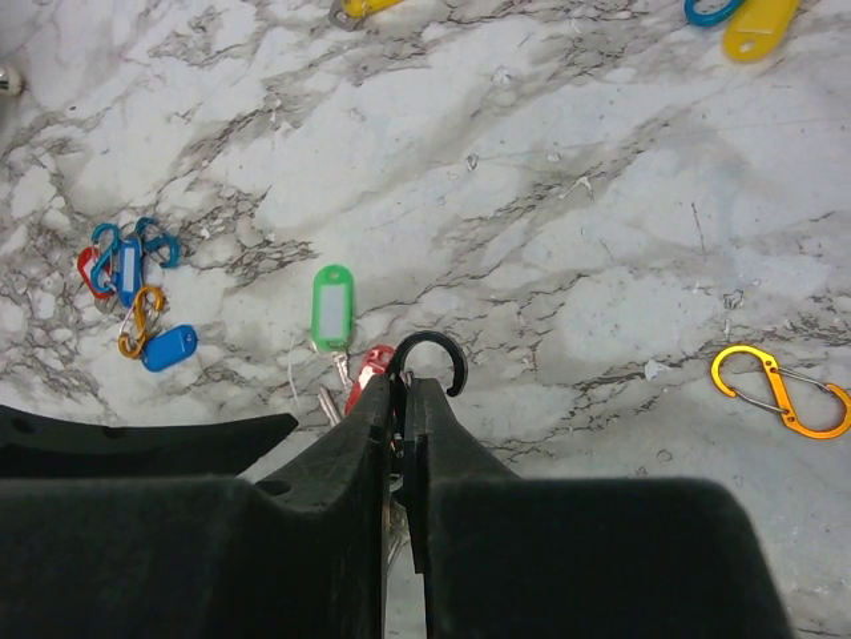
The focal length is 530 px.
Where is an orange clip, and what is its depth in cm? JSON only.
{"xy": [130, 346], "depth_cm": 35.8}
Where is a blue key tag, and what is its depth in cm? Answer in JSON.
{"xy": [176, 345], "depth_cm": 34.1}
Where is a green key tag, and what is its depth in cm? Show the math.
Position in the image: (333, 282)
Edge pixels: (330, 352), (334, 265)
Size in the image = sqrt((334 - 330)^2 + (352 - 265)^2) = 87 px
Actual size: about 4.8 cm
Distance = focal length * actual size / size in the image = 530 * 4.8 / 87 = 29.2 cm
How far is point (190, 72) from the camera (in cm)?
35.7
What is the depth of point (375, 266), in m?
0.287
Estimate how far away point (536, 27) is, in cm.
25.9
